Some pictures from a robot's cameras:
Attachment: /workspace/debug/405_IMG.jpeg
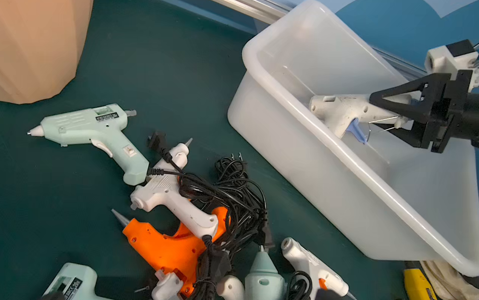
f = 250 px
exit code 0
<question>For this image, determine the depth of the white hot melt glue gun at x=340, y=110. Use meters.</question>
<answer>0.436 m</answer>
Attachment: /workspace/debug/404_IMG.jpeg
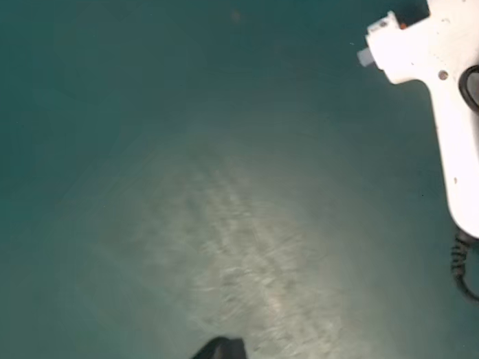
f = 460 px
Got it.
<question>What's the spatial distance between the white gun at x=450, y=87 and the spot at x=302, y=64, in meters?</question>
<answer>0.083 m</answer>
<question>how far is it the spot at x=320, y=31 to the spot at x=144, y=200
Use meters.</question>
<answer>0.127 m</answer>
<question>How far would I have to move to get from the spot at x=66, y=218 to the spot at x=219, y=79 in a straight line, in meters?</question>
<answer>0.111 m</answer>
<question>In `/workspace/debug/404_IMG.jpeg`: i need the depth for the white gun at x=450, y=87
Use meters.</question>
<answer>0.188 m</answer>
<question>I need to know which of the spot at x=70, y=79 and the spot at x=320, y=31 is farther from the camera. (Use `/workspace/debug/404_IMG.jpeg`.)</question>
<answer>The spot at x=70, y=79</answer>
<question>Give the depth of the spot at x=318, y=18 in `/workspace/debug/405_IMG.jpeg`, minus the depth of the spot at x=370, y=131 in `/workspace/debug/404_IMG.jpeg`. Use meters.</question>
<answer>0.277 m</answer>
